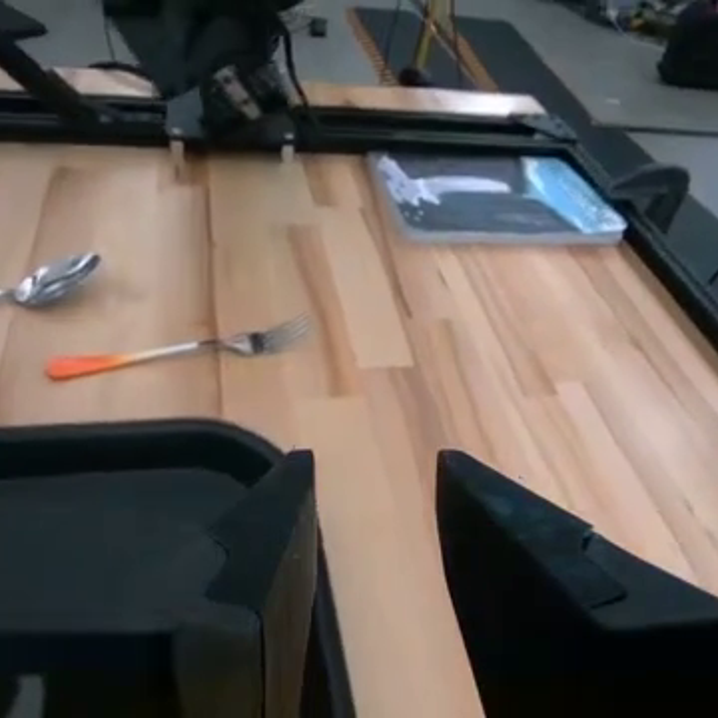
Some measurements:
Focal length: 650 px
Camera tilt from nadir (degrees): 46
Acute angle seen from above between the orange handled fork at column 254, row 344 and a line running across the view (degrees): 25
